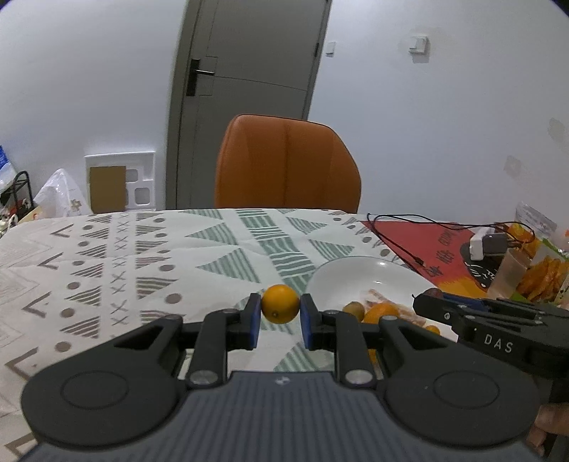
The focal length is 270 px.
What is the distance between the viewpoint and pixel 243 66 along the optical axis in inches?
52.30

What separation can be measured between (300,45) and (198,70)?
66.2cm

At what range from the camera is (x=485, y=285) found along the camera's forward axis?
0.419 metres

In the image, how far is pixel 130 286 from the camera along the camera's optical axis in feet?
0.859

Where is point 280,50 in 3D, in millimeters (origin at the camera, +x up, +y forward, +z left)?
(1156, 1346, 6)

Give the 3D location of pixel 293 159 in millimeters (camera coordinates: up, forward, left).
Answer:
(233, 773, -34)

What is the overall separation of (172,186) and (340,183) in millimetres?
1161

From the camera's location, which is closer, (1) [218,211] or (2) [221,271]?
(2) [221,271]

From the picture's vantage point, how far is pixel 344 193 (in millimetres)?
813

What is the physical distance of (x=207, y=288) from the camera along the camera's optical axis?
28.9 centimetres

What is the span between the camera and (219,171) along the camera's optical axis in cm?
60.4

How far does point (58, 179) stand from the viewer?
1061mm

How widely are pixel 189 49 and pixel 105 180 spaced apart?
908 mm

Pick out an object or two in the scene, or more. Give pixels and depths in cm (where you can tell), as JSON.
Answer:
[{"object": "orange chair", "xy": [288, 164], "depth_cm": 77.3}, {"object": "grey door", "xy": [249, 71], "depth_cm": 136.0}, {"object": "white plate", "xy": [356, 274], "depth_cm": 32.9}, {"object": "brownish-green fruit", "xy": [354, 310]}]

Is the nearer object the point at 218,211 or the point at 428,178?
the point at 218,211

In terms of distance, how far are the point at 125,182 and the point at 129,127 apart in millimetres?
330

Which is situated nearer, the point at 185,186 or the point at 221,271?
the point at 221,271

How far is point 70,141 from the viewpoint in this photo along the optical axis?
3.713 ft
